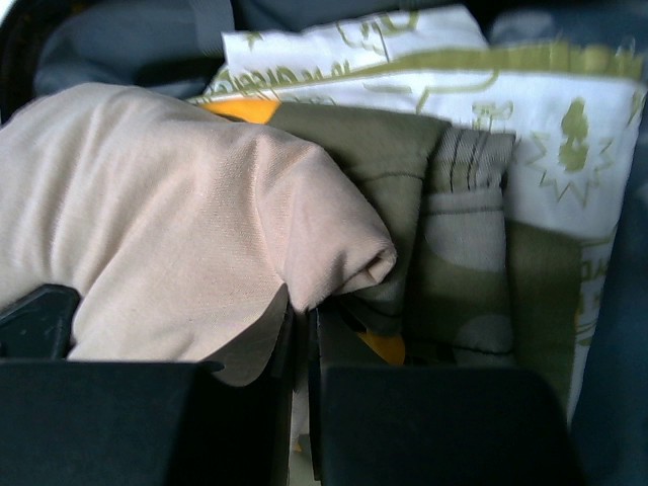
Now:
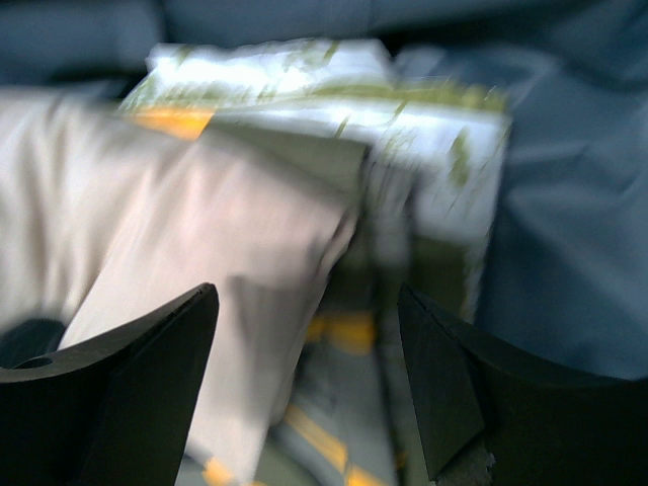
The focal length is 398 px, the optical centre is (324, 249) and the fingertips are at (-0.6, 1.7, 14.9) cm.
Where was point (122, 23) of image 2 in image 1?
[196, 13]
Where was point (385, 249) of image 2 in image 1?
[471, 241]
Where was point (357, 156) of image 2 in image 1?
[432, 137]
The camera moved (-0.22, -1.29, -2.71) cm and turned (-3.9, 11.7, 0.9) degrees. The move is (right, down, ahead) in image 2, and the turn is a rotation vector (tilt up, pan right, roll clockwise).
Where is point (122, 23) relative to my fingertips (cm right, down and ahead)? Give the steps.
Same point in image 1: (196, 13)
Lens distortion: small
With the camera's turn undone = (196, 13) rotated by (3.9, -11.7, -0.9) degrees = (85, -48)
Disparity in y = -48 - 23 = -71 px
Pixels from centre = -48 - 249 = -297 px
Depth = (focal length * move down - pixels from centre * move ahead) / disparity = (398 * (-1.29) - (-297) * (-2.71)) / (-71) = (-513.42 - 804.87) / (-71) = -1318.29 / (-71) = 18.6 cm
Right of the camera ≈ -9.6 cm
Down from the camera ≈ -10.7 cm
Offset = (right, down, depth) - fingertips = (-9.6, -10.7, 18.6) - (-0.6, 1.7, 14.9) = (-9.0, -12.4, 3.7) cm
If I closed now, would that point be between the fingertips? no
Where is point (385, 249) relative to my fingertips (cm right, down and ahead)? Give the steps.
Same point in image 1: (471, 241)
Lens distortion: small
With the camera's turn undone = (471, 241) rotated by (3.9, -11.7, -0.9) degrees = (384, 213)
Disparity in y = 213 - 249 = -36 px
Pixels from centre = 213 - 249 = -36 px
Depth = (focal length * move down - pixels from centre * move ahead) / disparity = (398 * (-1.29) - (-36) * (-2.71)) / (-36) = (-513.42 - 97.56) / (-36) = -610.98 / (-36) = 17.0 cm
Right of the camera = (x - centre x) * depth / focal length = (385 - 324) * 17.0 / 398 = 2.6 cm
Down from the camera = (y - centre y) * depth / focal length = (249 - 249) * 17.0 / 398 = 0.0 cm
Offset = (right, down, depth) - fingertips = (2.6, 0.0, 17.0) - (-0.6, 1.7, 14.9) = (3.2, -1.7, 2.1) cm
If I closed now, would that point be between the fingertips? no
